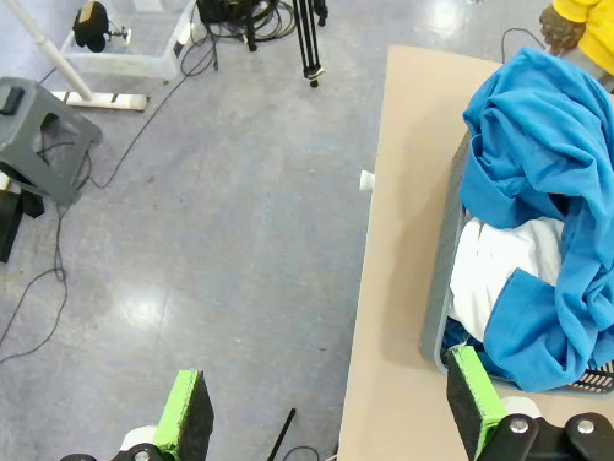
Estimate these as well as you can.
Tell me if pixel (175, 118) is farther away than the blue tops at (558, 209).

yes

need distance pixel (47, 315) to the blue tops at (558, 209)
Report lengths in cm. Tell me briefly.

Just about 163 cm.

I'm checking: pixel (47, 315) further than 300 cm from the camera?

no

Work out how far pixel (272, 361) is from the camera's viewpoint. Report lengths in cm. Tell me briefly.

About 135 cm.

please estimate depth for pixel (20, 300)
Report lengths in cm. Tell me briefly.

Close to 144 cm.

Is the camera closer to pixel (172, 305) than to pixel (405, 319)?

no

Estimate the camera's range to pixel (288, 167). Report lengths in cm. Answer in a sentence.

Its depth is about 151 cm.

